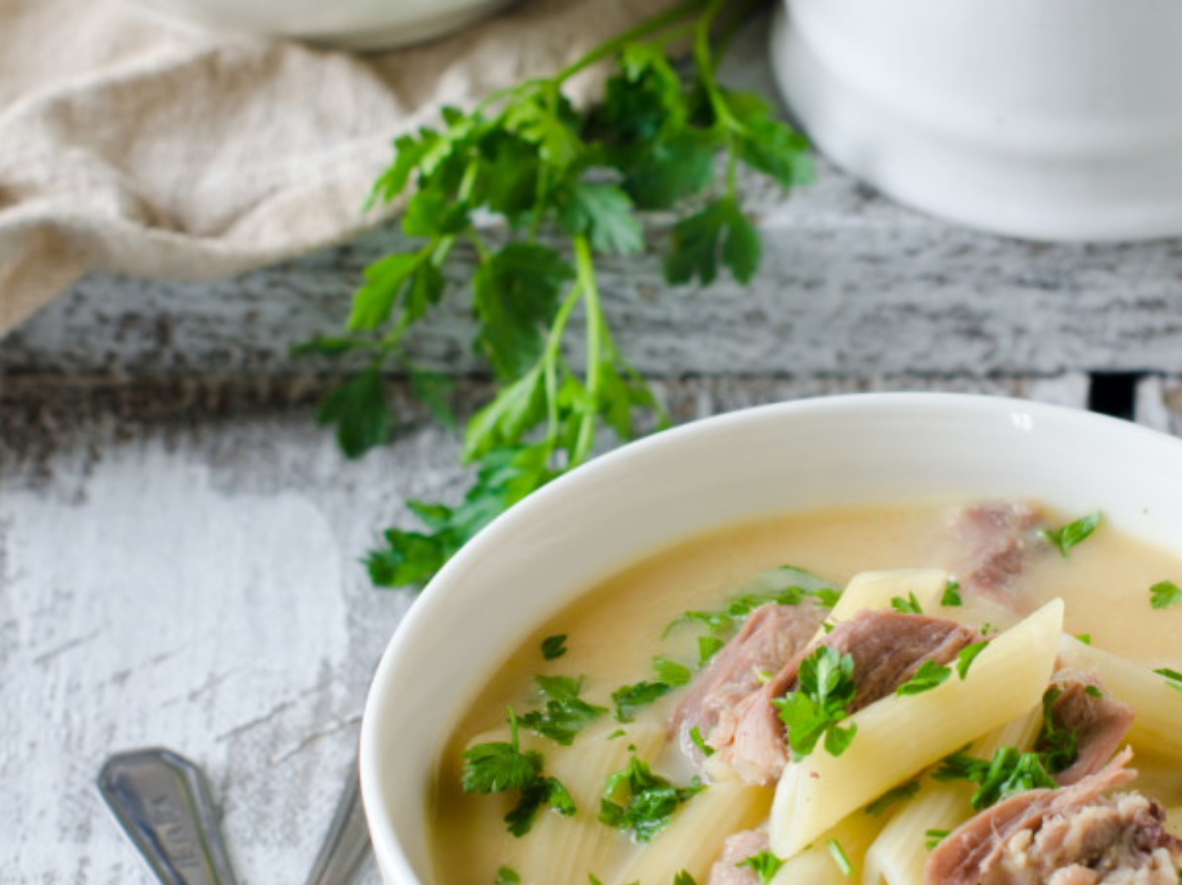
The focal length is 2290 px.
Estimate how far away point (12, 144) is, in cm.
44.0
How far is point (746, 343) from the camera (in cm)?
45.4
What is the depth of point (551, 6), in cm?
47.4
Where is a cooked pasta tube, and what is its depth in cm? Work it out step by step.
Pixel: (915, 732)
Edge pixels: (771, 828), (1063, 622)
Span in pixels = √((1063 - 771)² + (828 - 622)²) = 357 px
True span ≈ 4.5 cm
Distance from the camera = focal length · true span / span in pixels = 2290 · 4.5 / 357 = 28.9 cm
